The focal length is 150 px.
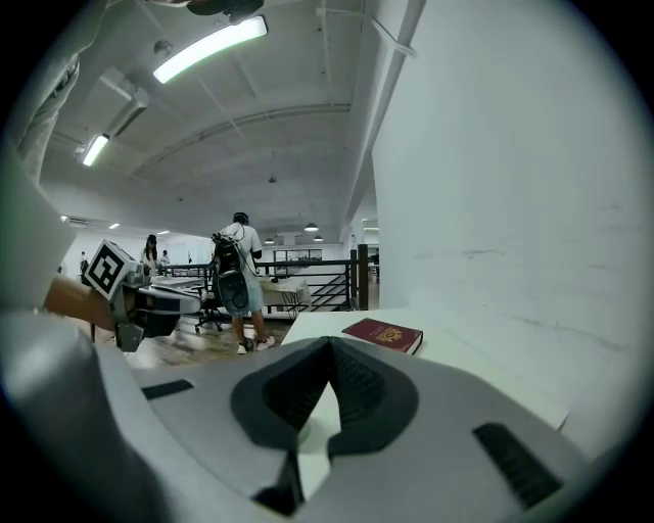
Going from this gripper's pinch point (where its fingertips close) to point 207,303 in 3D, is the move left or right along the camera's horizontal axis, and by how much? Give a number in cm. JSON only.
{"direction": "left", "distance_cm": 200.2}

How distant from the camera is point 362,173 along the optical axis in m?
1.84

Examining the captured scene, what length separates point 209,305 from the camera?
2106 millimetres

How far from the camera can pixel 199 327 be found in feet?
6.73

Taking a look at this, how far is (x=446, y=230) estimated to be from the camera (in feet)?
1.63

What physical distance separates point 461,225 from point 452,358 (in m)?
0.41

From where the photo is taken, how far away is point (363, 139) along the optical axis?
1.40 metres

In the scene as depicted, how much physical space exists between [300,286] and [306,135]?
9.645 feet

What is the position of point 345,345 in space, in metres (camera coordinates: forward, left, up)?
(0.094, -0.010, -0.056)

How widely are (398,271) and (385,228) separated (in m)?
0.39

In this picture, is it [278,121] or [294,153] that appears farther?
[294,153]

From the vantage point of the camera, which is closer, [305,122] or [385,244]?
[385,244]

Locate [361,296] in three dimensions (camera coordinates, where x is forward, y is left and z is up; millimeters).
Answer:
(2595, -526, -615)

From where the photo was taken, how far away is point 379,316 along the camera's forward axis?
71.8cm

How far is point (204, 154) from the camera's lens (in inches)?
95.36

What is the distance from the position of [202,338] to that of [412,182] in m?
2.98

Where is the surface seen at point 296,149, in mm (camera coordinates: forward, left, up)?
(2976, 759, 2502)

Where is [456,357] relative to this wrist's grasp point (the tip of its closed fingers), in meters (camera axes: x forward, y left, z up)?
(0.214, -0.360, -0.217)

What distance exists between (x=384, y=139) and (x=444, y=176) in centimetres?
81.2

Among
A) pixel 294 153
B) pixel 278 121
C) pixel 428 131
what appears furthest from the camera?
pixel 294 153

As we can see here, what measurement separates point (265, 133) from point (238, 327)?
3.37m

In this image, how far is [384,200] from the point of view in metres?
1.15

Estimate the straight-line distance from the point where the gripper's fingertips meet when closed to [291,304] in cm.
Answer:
222.1

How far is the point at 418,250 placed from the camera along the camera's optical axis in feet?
2.34

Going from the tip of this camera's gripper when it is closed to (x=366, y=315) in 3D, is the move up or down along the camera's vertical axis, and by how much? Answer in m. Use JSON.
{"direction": "down", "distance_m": 0.218}

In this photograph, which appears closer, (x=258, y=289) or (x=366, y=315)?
(x=366, y=315)

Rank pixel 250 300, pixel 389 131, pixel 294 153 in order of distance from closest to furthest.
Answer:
pixel 389 131, pixel 250 300, pixel 294 153
